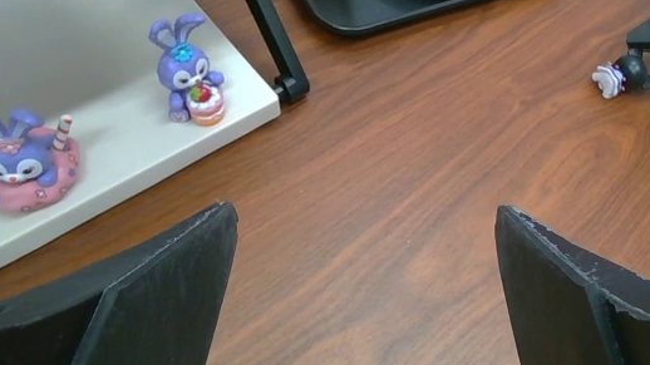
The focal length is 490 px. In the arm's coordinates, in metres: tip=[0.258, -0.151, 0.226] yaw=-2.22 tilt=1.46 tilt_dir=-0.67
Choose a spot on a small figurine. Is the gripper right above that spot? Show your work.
Small figurine: pixel (190, 79)
Where the gripper would land: (334, 358)
Gap right in the image ~ -0.115 m
Gap up in the image ~ 0.169 m
Image right, in the arm's axes = (cos(yaw), sin(yaw)) = (cos(-2.22), sin(-2.22)) = (-0.605, -0.797)
Image up, in the arm's axes = (-sin(yaw), cos(yaw)) = (0.797, -0.605)
Move = gap right * image right + gap up * image up = -0.115 * (-0.605, -0.797) + 0.169 * (0.797, -0.605) = (0.204, -0.011) m
Target = tip + move = (0.258, -0.151) + (0.204, -0.011) = (0.462, -0.162) m
Distance to move = sqrt(0.204**2 + (-0.011)**2) = 0.204 m
Lined up (within 0.02 m)? 0.204 >= 0.02, so no
